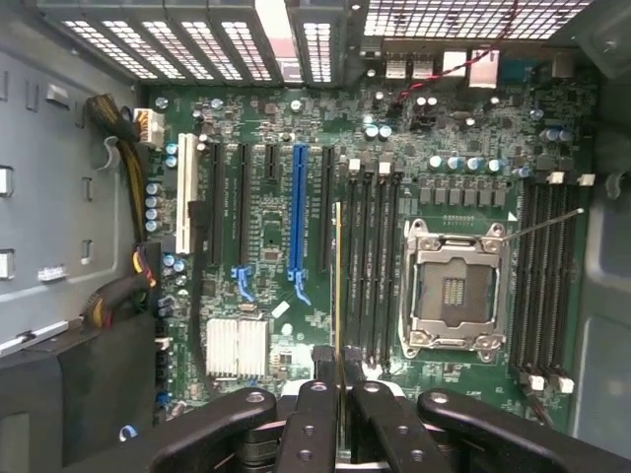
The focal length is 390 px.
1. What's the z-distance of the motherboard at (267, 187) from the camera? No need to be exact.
29 centimetres
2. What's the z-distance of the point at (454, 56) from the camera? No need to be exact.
25 centimetres
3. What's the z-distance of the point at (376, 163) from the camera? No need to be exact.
28 centimetres
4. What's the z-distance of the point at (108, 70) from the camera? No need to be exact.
25 centimetres
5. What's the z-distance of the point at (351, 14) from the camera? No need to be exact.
21 centimetres
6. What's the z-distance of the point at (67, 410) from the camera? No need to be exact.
19 centimetres
